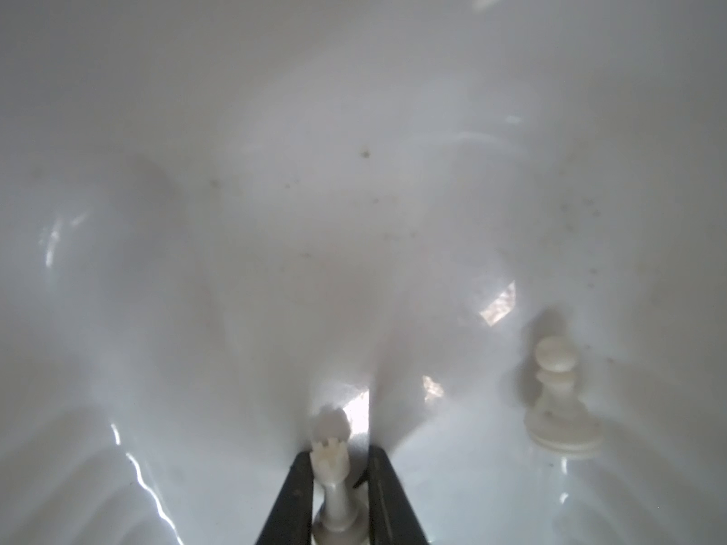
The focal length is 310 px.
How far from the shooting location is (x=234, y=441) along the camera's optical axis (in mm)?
89

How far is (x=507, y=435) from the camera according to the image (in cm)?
8.6

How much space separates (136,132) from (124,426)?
0.080 m

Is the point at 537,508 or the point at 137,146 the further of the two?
the point at 537,508

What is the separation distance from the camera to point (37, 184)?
0.060 metres

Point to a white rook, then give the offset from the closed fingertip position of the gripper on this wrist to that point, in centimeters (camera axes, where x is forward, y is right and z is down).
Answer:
[333,464], offset (-0.7, 0.0, -0.5)

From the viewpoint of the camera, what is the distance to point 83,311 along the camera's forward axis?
70mm

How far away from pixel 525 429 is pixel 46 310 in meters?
0.128

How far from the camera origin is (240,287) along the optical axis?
71mm

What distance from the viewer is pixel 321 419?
85 mm

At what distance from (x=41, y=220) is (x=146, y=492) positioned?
88 millimetres

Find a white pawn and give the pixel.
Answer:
[556,401]

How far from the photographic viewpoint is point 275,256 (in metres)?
0.069

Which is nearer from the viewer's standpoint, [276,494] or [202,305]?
[202,305]

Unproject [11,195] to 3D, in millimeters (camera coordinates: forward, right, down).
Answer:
(60, -75, -16)

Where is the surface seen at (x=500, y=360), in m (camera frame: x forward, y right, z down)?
(0.079, 0.034, 0.021)

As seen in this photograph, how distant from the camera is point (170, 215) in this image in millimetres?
64

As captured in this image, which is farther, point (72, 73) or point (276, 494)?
point (276, 494)

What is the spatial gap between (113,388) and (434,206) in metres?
0.097
